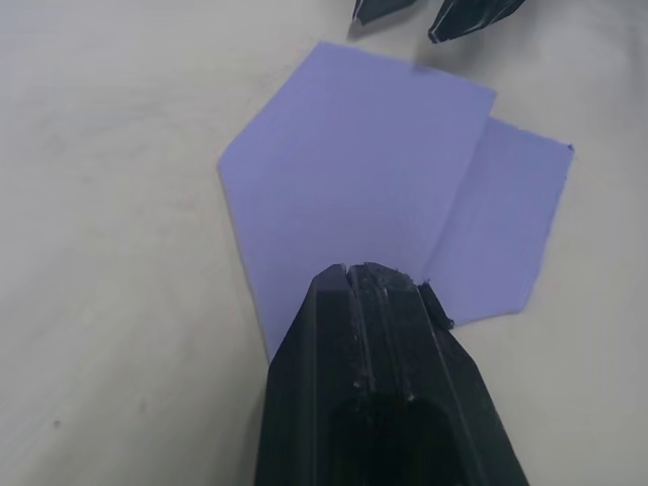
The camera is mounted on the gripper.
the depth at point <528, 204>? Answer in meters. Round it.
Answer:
I'd estimate 0.12 m.
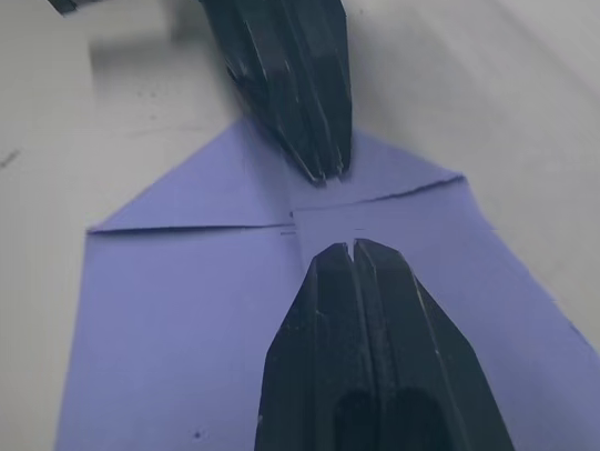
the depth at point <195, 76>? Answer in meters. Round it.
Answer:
I'd estimate 0.15 m.
